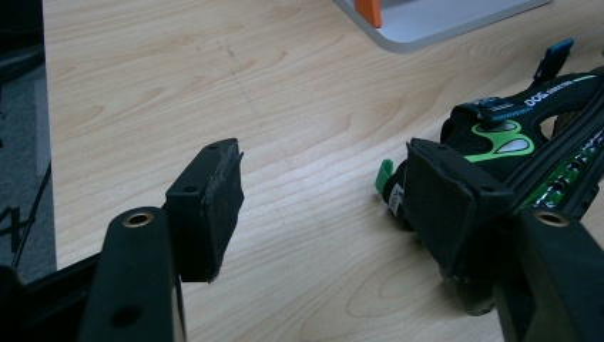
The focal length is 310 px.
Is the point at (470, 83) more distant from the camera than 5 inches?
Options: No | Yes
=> Yes
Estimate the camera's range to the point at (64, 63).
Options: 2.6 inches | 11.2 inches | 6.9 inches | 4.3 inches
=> 11.2 inches
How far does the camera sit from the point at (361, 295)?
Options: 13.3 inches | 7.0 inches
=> 7.0 inches
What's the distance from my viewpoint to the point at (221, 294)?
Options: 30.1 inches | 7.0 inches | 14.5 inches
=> 7.0 inches
